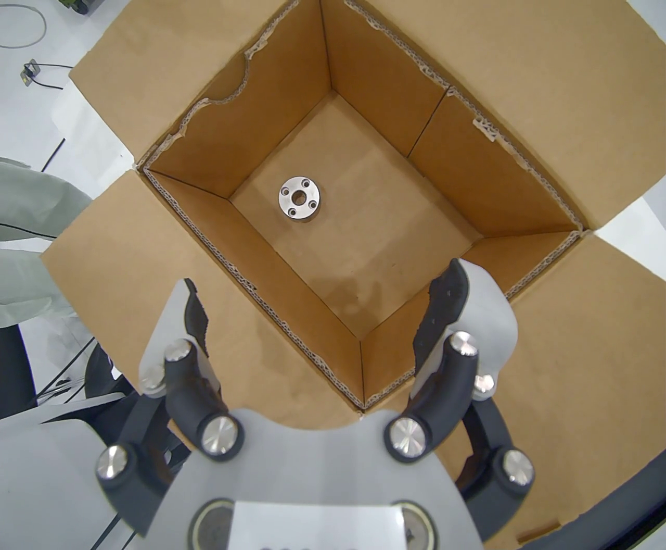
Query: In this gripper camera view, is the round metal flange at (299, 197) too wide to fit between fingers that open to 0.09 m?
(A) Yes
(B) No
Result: (B) No
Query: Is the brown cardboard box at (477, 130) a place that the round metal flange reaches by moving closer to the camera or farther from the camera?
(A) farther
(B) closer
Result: (B) closer
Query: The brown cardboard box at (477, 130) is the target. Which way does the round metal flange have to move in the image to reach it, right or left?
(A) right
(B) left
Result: (A) right
